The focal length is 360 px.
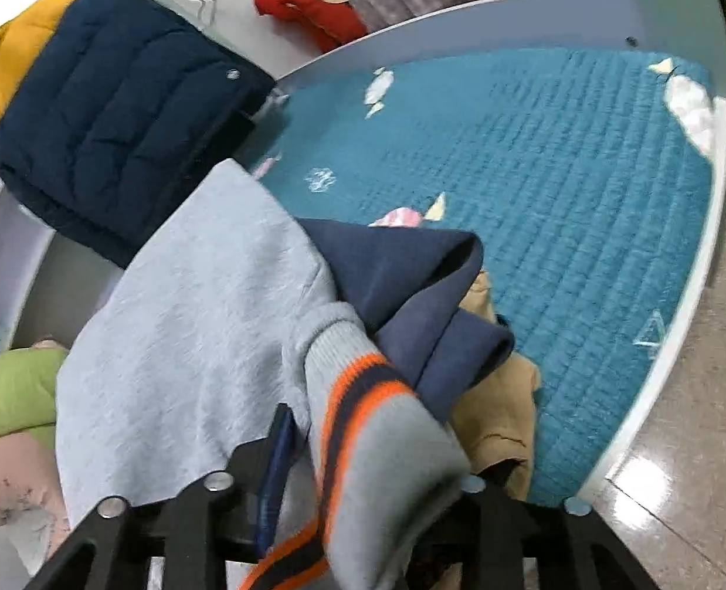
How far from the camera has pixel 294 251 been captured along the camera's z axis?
0.163m

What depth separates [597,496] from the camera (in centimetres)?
14.7

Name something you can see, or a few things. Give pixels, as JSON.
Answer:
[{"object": "glossy floor", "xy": [691, 471]}]

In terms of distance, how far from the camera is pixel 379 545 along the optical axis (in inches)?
2.25

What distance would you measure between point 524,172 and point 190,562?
1.139 ft

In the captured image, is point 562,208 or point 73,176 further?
point 73,176

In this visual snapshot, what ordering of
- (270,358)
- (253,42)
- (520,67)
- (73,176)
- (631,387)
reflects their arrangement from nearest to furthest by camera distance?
(270,358) < (631,387) < (520,67) < (73,176) < (253,42)

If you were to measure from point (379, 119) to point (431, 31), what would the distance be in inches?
7.32

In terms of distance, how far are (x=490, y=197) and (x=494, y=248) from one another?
0.060m

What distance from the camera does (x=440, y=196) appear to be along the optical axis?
355 mm

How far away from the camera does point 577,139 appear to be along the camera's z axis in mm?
267

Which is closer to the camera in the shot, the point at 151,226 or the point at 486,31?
the point at 486,31

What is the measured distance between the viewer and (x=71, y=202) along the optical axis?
0.614 m

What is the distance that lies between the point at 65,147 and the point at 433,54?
2.687ft

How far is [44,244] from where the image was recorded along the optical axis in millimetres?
760

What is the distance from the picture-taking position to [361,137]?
0.531 m

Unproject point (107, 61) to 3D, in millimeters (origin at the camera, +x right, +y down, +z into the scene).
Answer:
(-579, -568, 551)

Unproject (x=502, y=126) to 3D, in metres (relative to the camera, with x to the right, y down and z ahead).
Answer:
(0.152, -0.183, 0.341)
